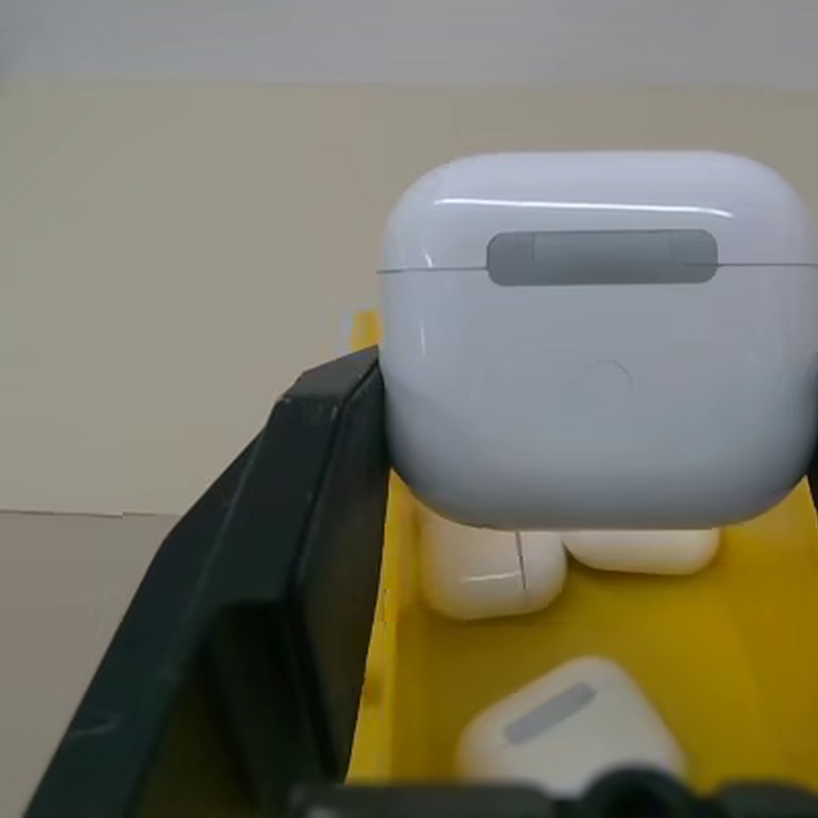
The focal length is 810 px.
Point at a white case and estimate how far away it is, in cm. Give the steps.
Location: (596, 338)
Endpoints: (600, 152), (600, 528)
Apparent size = 528 − 152 = 376 px
Real size ≈ 4.2 cm
Distance from the camera = focal length × real size / apparent size = 810 × 4.2 / 376 = 9.0 cm
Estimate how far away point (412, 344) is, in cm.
8.6
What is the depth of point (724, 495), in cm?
8.5
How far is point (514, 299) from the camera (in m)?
0.085
